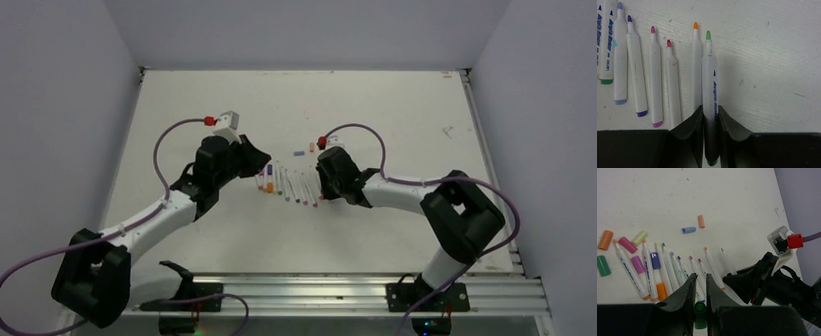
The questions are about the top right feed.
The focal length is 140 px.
The depth of the orange-tipped pen at column 696, row 70 is 0.149 m.
The depth of the green-tipped pen at column 709, row 80 is 0.120 m.
The depth of pixel column 803, row 94 is 0.146 m.
The depth of pixel column 683, row 80 is 0.156 m.
The depth of pixel column 653, row 19 is 0.148 m.
The depth of pixel column 807, row 59 is 0.140 m.
From the look of it, pixel column 646, row 57 is 0.156 m from the camera.
